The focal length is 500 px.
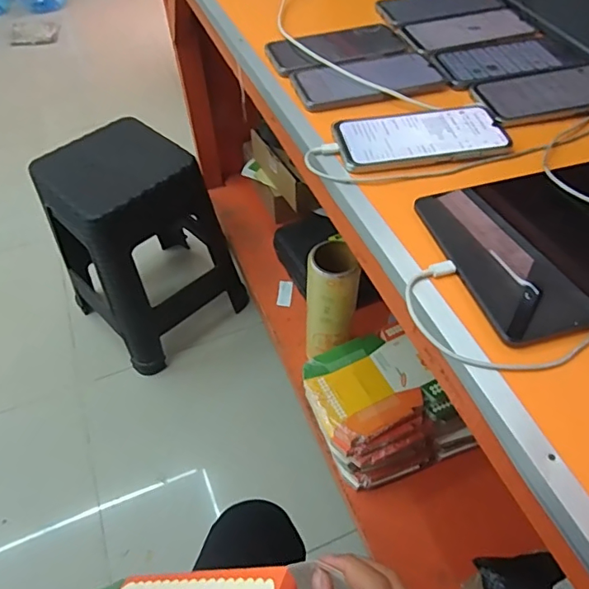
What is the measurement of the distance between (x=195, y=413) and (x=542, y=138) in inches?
45.93

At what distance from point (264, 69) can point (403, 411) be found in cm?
59.5

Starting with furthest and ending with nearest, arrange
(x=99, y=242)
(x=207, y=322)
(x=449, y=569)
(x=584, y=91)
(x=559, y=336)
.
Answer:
(x=207, y=322), (x=99, y=242), (x=449, y=569), (x=584, y=91), (x=559, y=336)

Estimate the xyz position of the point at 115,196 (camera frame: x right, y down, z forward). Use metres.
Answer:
(-0.372, -0.203, 1.046)

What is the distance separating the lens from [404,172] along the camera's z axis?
473mm

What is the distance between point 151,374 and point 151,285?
362 millimetres

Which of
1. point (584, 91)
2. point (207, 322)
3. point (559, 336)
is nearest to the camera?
point (559, 336)

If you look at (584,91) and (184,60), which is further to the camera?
(184,60)

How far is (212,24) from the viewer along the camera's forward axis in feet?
2.441

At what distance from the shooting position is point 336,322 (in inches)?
39.13

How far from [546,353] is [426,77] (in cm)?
38.1

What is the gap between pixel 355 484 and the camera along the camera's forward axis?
939 millimetres

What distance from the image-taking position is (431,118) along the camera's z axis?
524mm

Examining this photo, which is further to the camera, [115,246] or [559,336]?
[115,246]

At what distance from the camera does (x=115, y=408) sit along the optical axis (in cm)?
141.1

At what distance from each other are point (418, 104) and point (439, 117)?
4.2 cm

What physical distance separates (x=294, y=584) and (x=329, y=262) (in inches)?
25.27

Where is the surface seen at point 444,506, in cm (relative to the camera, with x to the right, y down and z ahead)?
(27.7, 39.3, 92.6)

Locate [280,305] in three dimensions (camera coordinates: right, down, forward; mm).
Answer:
(-34, 28, 1244)

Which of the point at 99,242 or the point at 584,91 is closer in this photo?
the point at 584,91

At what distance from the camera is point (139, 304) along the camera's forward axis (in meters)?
1.219

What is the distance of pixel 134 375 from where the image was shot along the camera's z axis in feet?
4.572

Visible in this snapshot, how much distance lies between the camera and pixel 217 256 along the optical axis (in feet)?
4.240
